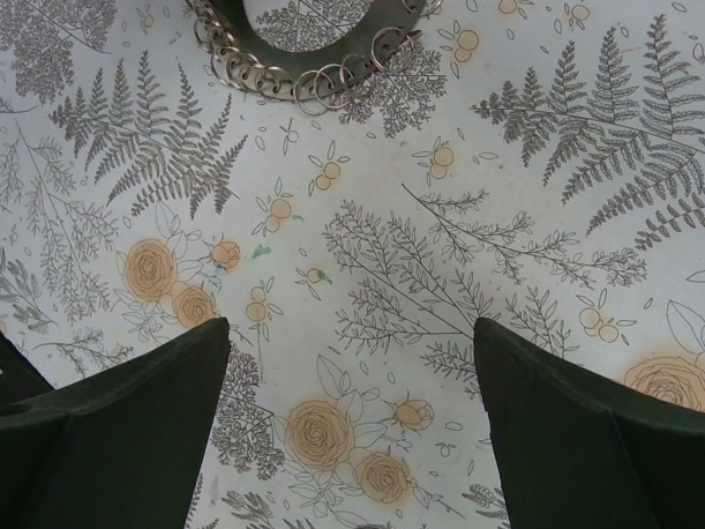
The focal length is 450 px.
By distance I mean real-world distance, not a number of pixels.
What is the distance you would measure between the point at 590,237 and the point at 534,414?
141 mm

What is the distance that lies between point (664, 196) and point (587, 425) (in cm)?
17.2

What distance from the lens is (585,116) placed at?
0.698 feet

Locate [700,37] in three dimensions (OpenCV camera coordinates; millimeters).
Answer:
(154, -100, 199)

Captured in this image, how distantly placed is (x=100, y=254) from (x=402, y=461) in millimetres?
231

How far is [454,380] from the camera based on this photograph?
0.23m

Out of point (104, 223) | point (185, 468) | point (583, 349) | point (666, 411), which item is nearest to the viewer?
point (666, 411)

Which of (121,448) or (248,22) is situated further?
(248,22)

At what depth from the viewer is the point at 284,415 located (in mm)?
257

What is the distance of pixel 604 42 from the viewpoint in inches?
8.30

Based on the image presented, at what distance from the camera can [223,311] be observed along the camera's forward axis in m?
0.27

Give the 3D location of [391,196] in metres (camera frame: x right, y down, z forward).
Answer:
(0.021, -0.036, 0.240)

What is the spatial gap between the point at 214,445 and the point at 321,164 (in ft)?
0.58

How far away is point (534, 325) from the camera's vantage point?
218 millimetres

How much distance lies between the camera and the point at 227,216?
0.27 metres

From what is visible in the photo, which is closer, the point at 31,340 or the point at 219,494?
the point at 219,494

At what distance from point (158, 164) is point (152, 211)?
0.099 feet

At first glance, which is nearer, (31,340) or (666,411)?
(666,411)

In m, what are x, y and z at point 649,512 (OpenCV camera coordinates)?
(0.041, 0.034, 0.061)

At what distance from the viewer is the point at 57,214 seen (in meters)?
0.31

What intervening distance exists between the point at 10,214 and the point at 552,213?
35.9 centimetres

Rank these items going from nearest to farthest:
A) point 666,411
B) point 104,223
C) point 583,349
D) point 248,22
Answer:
point 666,411 → point 583,349 → point 248,22 → point 104,223

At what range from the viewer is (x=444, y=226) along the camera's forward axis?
0.23 meters
